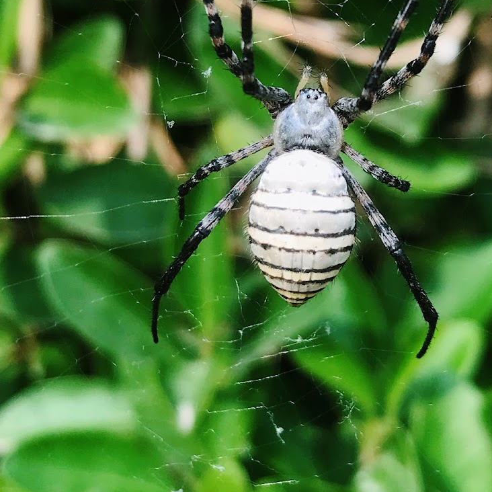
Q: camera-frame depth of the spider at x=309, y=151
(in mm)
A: Somewhere near 119 mm.
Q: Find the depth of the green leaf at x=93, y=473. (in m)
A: Its depth is about 0.108 m.
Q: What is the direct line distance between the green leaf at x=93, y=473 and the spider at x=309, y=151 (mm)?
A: Roughly 40 mm in a straight line.
